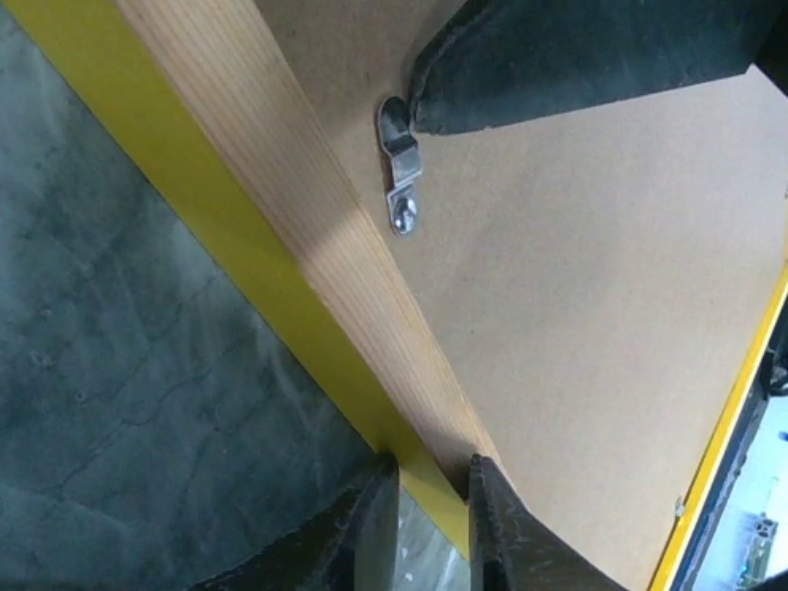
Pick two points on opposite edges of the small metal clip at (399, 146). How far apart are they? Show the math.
Physical size ≈ 2.4 cm
Edges: (393, 97), (410, 231)
Size in pixels = sqrt((410 - 393)^2 + (231 - 97)^2) = 135 px
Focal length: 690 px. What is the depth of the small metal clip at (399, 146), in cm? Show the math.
Depth = focal length * physical size / size in pixels = 690 * 2.4 / 135 = 12.3 cm
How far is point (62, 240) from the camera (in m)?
0.084
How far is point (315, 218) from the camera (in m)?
0.094
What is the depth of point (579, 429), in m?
0.235
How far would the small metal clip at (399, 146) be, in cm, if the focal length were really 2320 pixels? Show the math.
Depth = focal length * physical size / size in pixels = 2320 * 2.4 / 135 = 41.2 cm
